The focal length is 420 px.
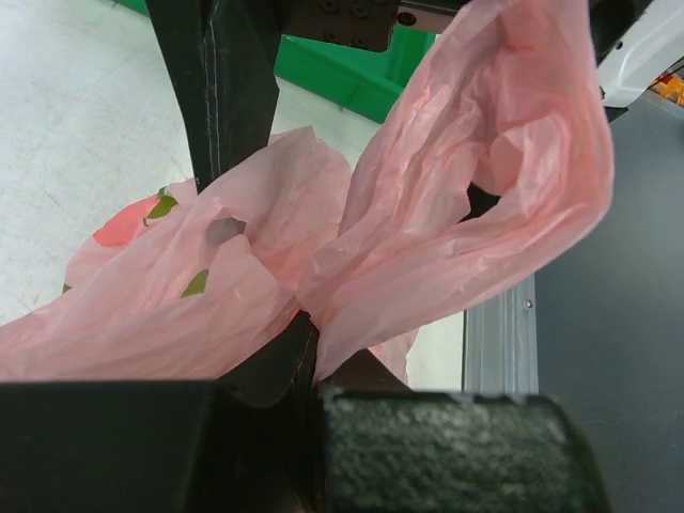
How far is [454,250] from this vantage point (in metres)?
0.088

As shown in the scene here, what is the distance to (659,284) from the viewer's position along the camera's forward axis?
1.824 feet

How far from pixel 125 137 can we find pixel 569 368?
1.629 ft

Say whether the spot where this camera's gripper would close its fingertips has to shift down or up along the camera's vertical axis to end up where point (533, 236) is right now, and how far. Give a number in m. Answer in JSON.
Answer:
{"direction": "up", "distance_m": 0.022}

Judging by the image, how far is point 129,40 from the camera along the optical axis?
394 mm

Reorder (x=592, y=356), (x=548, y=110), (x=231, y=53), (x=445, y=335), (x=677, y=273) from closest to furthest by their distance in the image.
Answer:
(x=548, y=110)
(x=231, y=53)
(x=445, y=335)
(x=592, y=356)
(x=677, y=273)

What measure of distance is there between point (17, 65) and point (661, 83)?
930 millimetres

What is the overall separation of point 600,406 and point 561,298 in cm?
12.1

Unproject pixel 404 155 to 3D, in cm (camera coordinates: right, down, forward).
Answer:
(1.5, -2.5, 9.8)

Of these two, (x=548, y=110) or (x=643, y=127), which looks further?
(x=643, y=127)

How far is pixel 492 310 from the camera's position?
0.441m

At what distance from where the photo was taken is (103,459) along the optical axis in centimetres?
3.0

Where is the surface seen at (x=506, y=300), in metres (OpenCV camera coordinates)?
(0.180, 0.043, 0.453)

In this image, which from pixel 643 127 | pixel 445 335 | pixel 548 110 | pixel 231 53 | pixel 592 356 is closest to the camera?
pixel 548 110

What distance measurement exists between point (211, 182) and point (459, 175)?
0.069 meters

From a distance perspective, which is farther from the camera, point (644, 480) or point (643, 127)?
point (643, 127)

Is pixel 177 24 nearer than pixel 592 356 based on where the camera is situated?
Yes

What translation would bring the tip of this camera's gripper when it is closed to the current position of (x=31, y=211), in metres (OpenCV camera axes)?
(-0.228, -0.055, 0.165)

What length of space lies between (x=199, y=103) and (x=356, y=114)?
1.252ft

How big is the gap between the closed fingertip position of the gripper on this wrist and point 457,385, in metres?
0.291

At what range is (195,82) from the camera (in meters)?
0.104

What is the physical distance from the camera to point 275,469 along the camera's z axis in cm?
5.7

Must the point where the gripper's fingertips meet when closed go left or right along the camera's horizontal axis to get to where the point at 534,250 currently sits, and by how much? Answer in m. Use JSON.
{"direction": "right", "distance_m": 0.042}

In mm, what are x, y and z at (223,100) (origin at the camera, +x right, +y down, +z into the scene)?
(-30, -42, 109)

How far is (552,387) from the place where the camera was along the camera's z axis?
43.5 centimetres

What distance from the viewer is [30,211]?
12.36 inches
